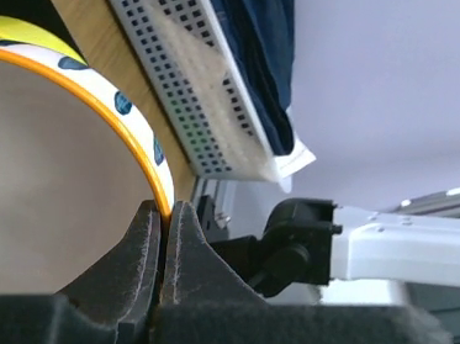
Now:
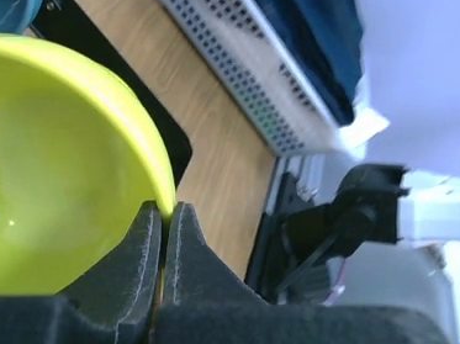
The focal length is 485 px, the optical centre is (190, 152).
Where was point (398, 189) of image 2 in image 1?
[332, 226]
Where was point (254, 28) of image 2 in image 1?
[205, 34]
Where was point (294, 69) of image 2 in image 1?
[240, 86]
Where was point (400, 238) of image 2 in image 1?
[331, 278]
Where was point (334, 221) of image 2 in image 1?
[264, 258]
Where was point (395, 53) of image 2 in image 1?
[318, 86]
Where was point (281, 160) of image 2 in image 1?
[200, 181]
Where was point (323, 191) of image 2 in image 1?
[235, 220]
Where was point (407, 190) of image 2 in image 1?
[340, 227]
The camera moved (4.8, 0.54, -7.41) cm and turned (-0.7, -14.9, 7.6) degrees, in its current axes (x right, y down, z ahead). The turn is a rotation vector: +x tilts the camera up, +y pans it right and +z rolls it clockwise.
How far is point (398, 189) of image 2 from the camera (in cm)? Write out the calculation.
Same point in image 1: (332, 226)
Lens distortion: small
Corrected for the turn = (332, 226) rotated by (0.7, 14.9, -7.6) degrees = (493, 198)
Parallax in x = 493 - 398 = 95 px
Pixels from centre = 493 - 190 = 303 px
Depth = (focal length · move right - pixels from centre · move ahead) / parallax = (485 · 4.8 - 303 · (-7.41)) / 95 = (2328 - (-2245.23)) / 95 = 4573.23 / 95 = 48.1 cm
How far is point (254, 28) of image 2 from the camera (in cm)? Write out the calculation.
Same point in image 1: (205, 34)
Lens distortion: small
Corrected for the turn = (205, 34) rotated by (0.7, 14.9, -7.6) degrees = (318, 13)
Parallax in x = 318 - 254 = 64 px
Pixels from centre = 318 - 190 = 128 px
Depth = (focal length · move right - pixels from centre · move ahead) / parallax = (485 · 4.8 - 128 · (-7.41)) / 64 = (2328 - (-948.48)) / 64 = 3276.48 / 64 = 51.2 cm
